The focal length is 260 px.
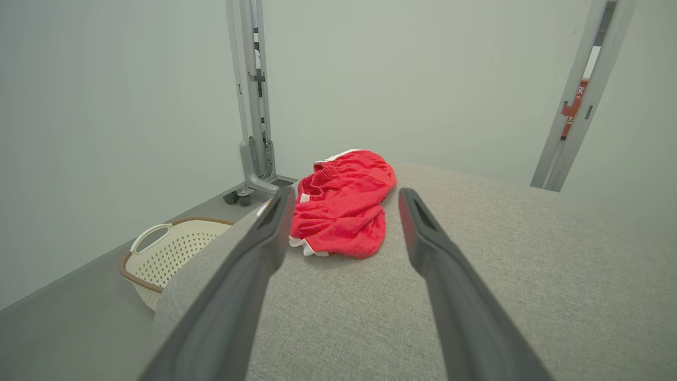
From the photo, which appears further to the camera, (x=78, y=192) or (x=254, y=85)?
(x=254, y=85)

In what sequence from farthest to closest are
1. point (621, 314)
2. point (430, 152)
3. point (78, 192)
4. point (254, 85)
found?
point (254, 85), point (430, 152), point (78, 192), point (621, 314)

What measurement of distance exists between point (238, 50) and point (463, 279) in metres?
1.012

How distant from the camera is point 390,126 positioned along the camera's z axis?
880mm

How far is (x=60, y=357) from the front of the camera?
47.6cm

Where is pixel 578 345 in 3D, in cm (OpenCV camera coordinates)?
(20.8, 13.5, 21.5)

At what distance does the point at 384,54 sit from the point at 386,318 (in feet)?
2.569

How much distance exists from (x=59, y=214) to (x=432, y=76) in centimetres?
99.8

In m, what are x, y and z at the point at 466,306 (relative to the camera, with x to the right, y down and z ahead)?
(0.032, 0.029, 0.064)

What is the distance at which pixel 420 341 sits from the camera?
0.747 feet

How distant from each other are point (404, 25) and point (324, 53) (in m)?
0.280

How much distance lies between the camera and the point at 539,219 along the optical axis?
1.214ft

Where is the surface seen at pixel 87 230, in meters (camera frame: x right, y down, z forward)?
(-0.591, 0.096, 0.585)

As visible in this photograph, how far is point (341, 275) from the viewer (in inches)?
11.27

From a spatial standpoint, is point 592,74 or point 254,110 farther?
point 254,110

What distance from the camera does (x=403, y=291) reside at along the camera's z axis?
26.8 centimetres

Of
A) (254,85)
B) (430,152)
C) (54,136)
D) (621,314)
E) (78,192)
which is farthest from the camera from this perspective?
(254,85)

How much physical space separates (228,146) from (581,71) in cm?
108.8

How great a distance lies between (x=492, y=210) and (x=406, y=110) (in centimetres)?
53.6

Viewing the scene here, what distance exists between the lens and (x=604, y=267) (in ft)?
0.932

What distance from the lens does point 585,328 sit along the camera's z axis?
22.6 cm

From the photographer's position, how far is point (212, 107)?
0.841 metres

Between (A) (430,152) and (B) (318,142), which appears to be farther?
(B) (318,142)
